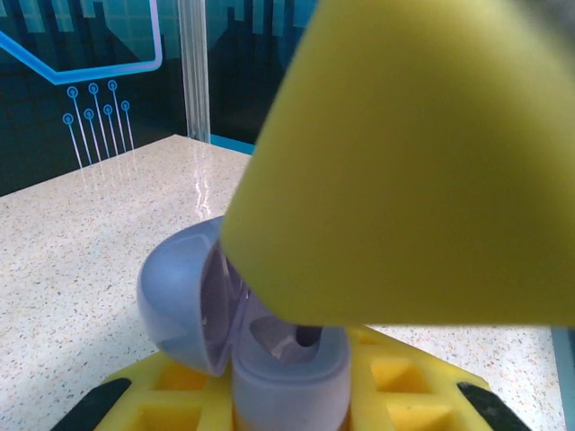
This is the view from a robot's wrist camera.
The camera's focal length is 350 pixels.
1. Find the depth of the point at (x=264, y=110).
72.4 cm
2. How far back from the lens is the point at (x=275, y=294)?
4.1 cm
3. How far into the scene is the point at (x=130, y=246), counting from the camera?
42.6 cm
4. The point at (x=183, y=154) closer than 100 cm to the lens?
yep
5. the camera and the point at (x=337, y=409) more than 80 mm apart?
nope
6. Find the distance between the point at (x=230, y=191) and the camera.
56.3 cm
